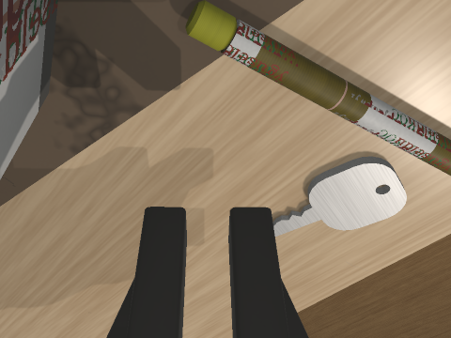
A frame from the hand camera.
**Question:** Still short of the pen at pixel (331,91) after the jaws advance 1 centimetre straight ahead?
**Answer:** Yes.

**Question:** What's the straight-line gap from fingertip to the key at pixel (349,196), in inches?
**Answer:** 2.1 inches.

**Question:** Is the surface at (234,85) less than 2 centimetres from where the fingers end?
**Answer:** No.

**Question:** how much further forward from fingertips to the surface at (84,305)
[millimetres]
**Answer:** 35 millimetres.

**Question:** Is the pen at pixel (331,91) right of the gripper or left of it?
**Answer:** Right.

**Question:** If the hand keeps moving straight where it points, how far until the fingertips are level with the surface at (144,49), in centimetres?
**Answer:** 3.1 centimetres.

